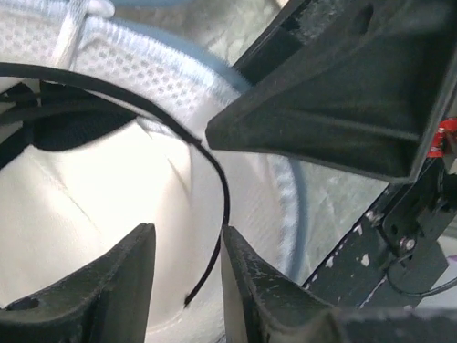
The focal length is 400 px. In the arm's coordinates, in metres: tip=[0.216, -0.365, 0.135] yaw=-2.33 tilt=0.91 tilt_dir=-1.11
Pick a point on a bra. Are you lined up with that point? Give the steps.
Bra: pixel (64, 193)
Where the gripper would land if lowered straight down: (132, 207)
Offset right in the picture: about -0.037 m
Offset up in the picture: about 0.008 m
Picture right, in the arm's axes = (cos(yaw), sin(yaw)) = (cos(-2.33), sin(-2.33)) = (-0.688, -0.725)
Picture up, in the arm's axes = (-sin(yaw), cos(yaw)) = (0.725, -0.688)
Move = offset right * picture right + offset up * picture up = -0.037 * (-0.688, -0.725) + 0.008 * (0.725, -0.688) = (0.031, 0.021) m
New position = tip + move = (0.216, -0.365) + (0.031, 0.021) = (0.247, -0.344) m
Distance to move = sqrt(0.031^2 + 0.021^2) = 0.037 m
Lined up (within 0.02 m)? 0.037 >= 0.02, so no
